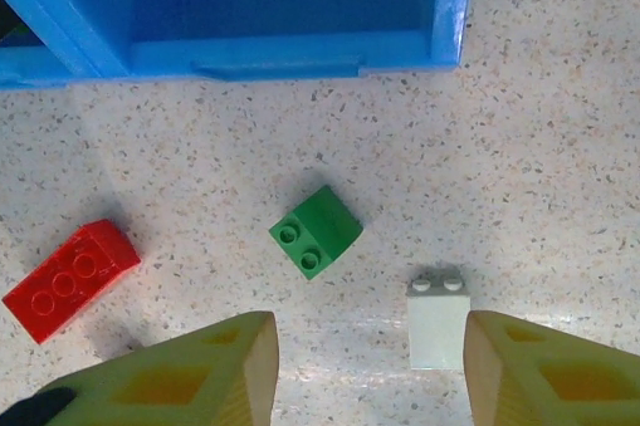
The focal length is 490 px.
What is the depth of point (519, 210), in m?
0.254
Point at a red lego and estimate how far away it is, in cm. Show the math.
Position in the image: (72, 278)
Edges: (19, 320), (124, 234)
Span in pixels = sqrt((124 - 19)**2 + (320 - 234)**2) = 136 px
Physical span ~ 6.8 cm
Distance = focal length * physical span / span in pixels = 490 * 6.8 / 136 = 24.5 cm
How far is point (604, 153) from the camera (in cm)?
24.9
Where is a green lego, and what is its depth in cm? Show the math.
Position in the image: (317, 230)
Edges: (296, 206), (338, 256)
Span in pixels = sqrt((338 - 296)**2 + (256 - 206)**2) = 65 px
Physical span ~ 3.1 cm
Distance = focal length * physical span / span in pixels = 490 * 3.1 / 65 = 23.4 cm
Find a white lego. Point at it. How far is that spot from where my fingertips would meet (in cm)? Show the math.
Where the fingertips would meet: pixel (370, 336), depth ~ 9.3 cm
White lego: pixel (439, 318), depth ~ 24.5 cm
Ahead = object depth - fingertip depth = 24.5 - 9.3 = 15.2 cm
Right of the fingertips ~ 3.7 cm
Down from the fingertips ~ 4.8 cm
Straight-line distance = sqrt(ahead**2 + right**2 + down**2) = sqrt(15.2**2 + 3.7**2 + 4.8**2) = 16.4 cm
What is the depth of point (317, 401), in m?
0.269
